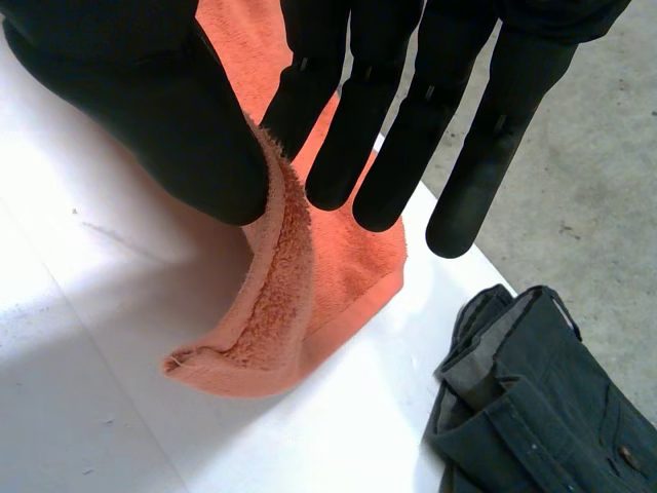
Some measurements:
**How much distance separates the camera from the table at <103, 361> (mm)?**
146 mm

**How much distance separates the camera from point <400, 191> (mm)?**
129 mm

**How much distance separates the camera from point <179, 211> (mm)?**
214 mm

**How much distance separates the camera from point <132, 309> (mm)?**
166 mm

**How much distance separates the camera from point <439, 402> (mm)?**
266 mm

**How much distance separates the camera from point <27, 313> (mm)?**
139 mm

